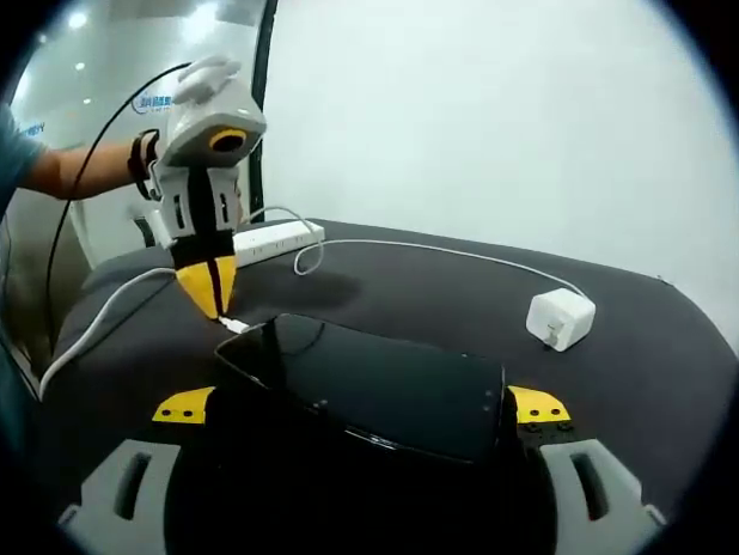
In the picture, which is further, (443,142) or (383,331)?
(443,142)

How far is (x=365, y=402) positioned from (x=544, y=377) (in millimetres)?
109

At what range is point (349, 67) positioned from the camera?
54.9 centimetres

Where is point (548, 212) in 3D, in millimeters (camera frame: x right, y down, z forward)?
(356, -128, 399)

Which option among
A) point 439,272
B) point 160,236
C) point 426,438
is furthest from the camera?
point 439,272

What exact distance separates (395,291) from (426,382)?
141mm

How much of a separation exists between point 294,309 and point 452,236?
1.438ft

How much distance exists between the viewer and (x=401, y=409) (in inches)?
3.80

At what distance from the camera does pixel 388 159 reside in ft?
1.924

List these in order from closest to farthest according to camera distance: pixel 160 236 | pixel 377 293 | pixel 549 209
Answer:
pixel 160 236 → pixel 377 293 → pixel 549 209

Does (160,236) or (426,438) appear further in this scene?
(160,236)

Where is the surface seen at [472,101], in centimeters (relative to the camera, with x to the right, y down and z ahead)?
(22.6, -38.0, 41.4)

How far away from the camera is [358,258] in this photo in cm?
36.1

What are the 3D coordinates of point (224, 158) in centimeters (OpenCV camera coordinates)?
(-11.6, -9.5, 16.1)

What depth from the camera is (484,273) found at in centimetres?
30.3

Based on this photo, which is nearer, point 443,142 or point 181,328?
point 181,328

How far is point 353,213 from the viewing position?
70.6 centimetres

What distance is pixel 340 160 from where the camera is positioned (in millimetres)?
675

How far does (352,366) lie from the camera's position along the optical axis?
4.94 inches

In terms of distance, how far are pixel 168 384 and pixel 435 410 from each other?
0.484 feet

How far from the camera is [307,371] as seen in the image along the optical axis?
4.73 inches

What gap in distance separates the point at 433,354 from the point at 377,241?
367 mm

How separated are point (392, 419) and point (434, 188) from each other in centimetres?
53.7
